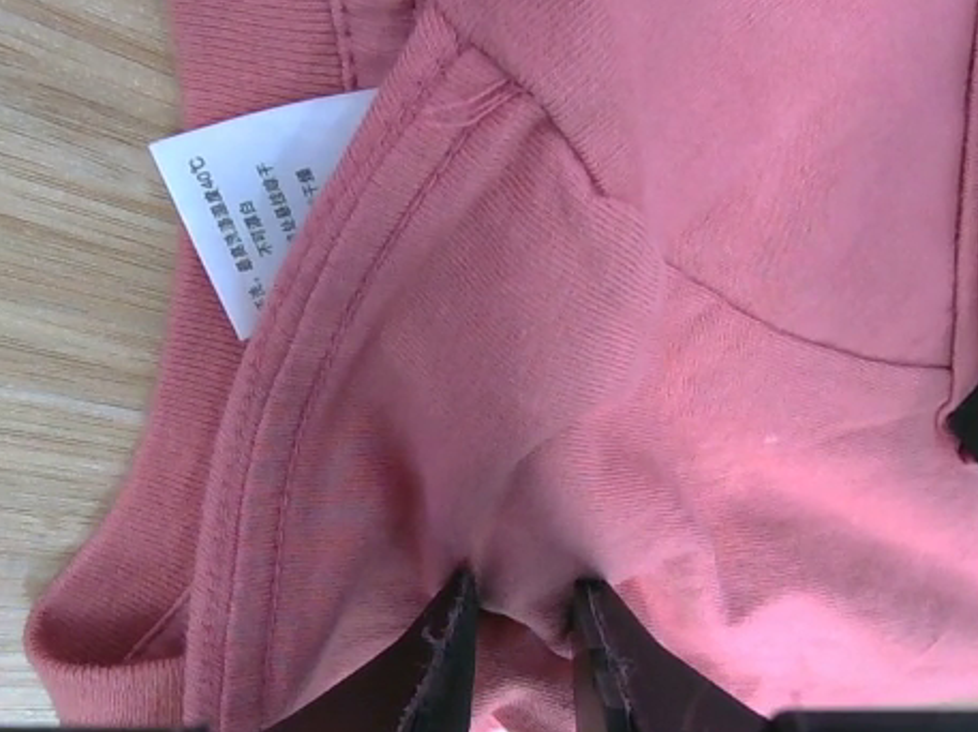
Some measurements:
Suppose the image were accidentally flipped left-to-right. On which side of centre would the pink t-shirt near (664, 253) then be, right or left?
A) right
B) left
B) left
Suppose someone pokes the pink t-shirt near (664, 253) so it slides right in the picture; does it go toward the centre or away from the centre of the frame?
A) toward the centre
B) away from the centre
B) away from the centre
